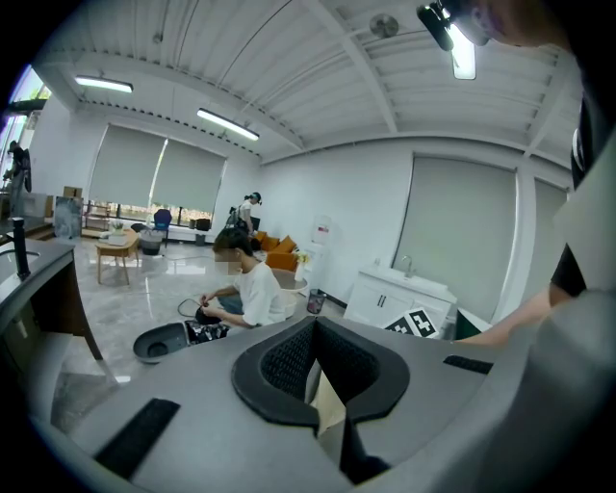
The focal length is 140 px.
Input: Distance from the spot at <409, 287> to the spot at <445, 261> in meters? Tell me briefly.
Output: ~0.80 metres
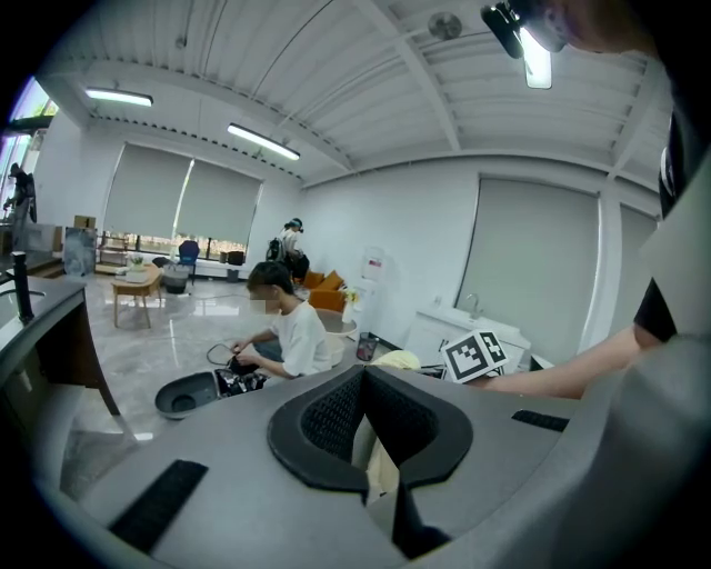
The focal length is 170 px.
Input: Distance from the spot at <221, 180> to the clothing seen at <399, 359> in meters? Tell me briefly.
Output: ~4.57 metres
